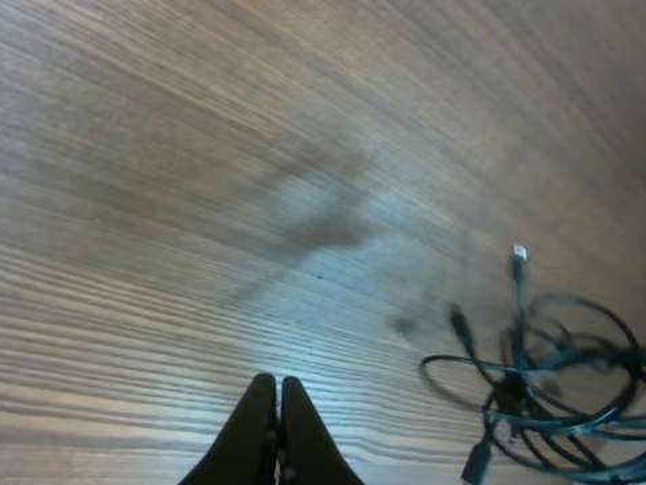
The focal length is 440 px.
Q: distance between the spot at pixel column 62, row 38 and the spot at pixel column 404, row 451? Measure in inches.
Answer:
20.3 inches
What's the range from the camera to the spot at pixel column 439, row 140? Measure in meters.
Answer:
0.355 meters
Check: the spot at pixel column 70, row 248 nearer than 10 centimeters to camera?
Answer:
Nope
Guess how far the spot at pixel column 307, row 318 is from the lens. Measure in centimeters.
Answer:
36.5 centimeters
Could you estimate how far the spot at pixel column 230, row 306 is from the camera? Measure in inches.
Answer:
12.8 inches
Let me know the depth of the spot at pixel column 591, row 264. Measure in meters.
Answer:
0.530 meters
